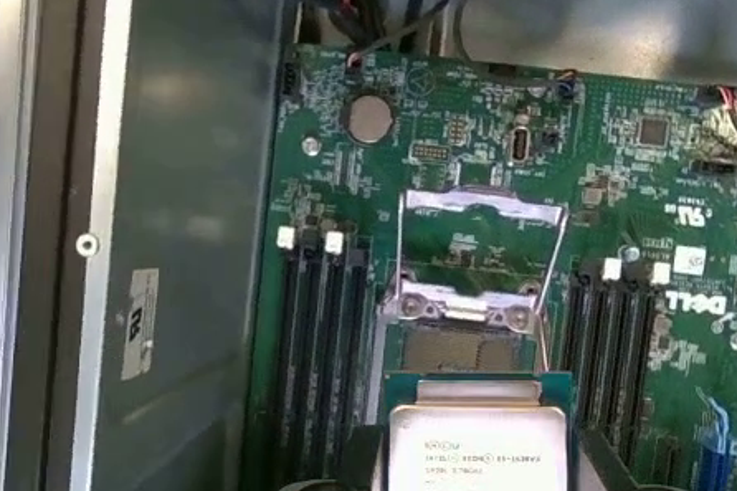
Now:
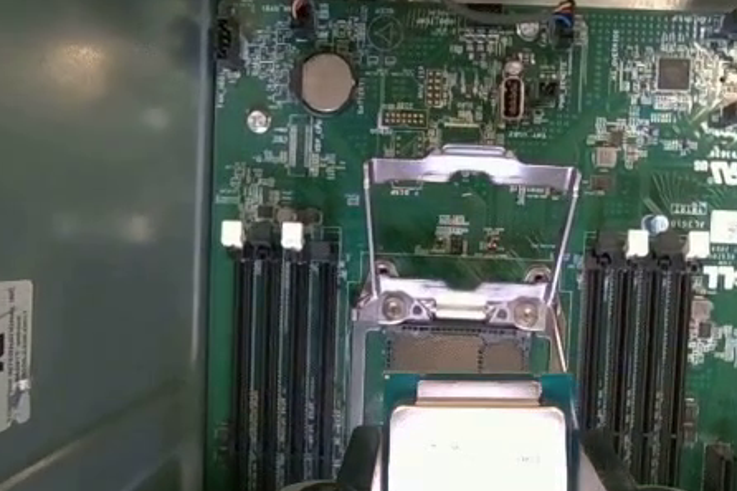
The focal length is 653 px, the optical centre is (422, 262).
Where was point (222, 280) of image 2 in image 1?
[272, 273]
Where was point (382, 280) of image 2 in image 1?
[404, 283]
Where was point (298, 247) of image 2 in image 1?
[338, 251]
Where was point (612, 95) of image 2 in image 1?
[601, 145]
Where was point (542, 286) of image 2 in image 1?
[533, 298]
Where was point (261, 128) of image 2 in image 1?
[313, 151]
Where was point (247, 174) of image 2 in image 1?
[298, 188]
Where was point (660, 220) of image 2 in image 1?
[633, 251]
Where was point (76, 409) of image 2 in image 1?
[173, 366]
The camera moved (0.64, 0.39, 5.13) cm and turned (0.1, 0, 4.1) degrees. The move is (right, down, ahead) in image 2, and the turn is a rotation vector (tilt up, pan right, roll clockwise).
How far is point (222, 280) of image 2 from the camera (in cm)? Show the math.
Match in image 1: (272, 273)
Lens distortion: small
Corrected for the turn = (272, 273) rotated by (-0.1, 0, -4.1) degrees = (273, 285)
Shift in x = 273 − 222 = 51 px
Pixels from centre = 273 − 422 = -149 px
Depth = (focal length × move right − pixels from centre × move ahead) / shift = (653 × 0.64 − (-149) × 5.13) / 51 = (417.92 − (-764.37)) / 51 = 1182.29 / 51 = 23.2 cm
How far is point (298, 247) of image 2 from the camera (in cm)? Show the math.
Match in image 1: (338, 251)
Lens distortion: small
Corrected for the turn = (338, 251) rotated by (-0.1, 0, -4.1) degrees = (337, 258)
Shift in x = 337 − 298 = 39 px
Pixels from centre = 337 − 422 = -85 px
Depth = (focal length × move right − pixels from centre × move ahead) / shift = (653 × 0.64 − (-85) × 5.13) / 39 = (417.92 − (-436.05)) / 39 = 853.97 / 39 = 21.9 cm
